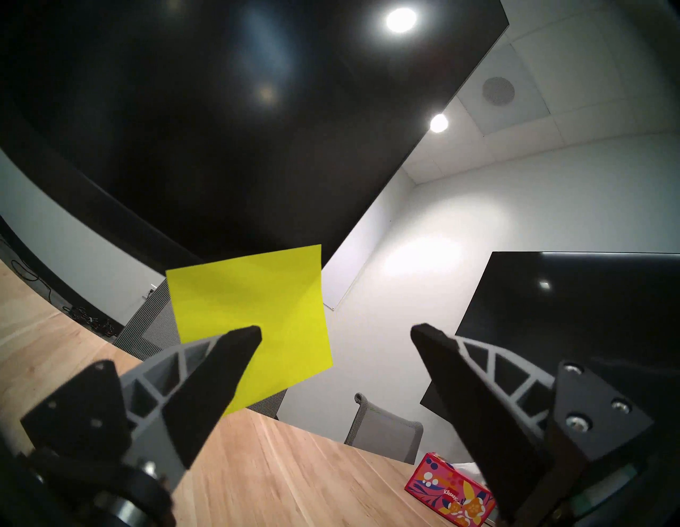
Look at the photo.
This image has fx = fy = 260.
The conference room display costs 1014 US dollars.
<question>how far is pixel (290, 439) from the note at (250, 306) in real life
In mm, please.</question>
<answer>572 millimetres.</answer>
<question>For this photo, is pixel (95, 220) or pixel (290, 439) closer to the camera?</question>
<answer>Pixel (95, 220).</answer>
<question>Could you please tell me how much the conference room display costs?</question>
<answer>1014 US dollars</answer>
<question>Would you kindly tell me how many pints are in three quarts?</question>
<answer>Six pints</answer>
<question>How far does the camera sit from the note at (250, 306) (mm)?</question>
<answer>125 millimetres.</answer>
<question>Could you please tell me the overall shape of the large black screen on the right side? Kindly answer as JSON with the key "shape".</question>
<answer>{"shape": "rectangular"}</answer>
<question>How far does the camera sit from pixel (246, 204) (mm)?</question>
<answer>110 millimetres.</answer>
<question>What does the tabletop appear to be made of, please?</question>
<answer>Wood or wood laminate</answer>
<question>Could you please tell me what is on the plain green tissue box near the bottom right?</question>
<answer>The box is red and patterned, not plain green.</answer>
